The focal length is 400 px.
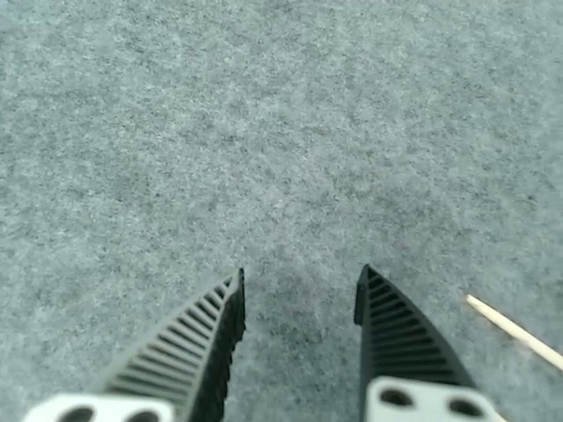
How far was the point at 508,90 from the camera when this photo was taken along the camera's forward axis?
231mm

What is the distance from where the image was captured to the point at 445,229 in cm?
19.4

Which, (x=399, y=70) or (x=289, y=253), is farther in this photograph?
(x=399, y=70)

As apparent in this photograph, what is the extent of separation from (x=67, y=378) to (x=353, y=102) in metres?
0.180

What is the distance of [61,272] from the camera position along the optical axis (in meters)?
0.160

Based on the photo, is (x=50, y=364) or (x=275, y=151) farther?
(x=275, y=151)

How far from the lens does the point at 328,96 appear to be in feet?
0.688

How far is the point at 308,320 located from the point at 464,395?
9.9cm

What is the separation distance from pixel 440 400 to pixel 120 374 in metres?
0.064

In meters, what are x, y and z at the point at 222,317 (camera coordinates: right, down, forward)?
(-0.015, 0.028, 0.105)

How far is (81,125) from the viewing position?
18.2 centimetres

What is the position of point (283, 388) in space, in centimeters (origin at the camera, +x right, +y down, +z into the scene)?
(0.2, 7.0, 15.9)

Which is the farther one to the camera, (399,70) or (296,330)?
(399,70)

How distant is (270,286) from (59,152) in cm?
11.0

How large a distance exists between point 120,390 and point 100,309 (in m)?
0.086

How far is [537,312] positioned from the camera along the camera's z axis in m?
0.188

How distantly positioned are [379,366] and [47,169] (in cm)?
15.8

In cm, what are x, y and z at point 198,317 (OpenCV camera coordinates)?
(-2.1, 2.8, 10.5)

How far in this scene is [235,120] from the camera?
196 millimetres

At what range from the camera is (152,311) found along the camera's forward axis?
0.526 ft

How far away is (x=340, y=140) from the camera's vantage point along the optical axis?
0.663 feet
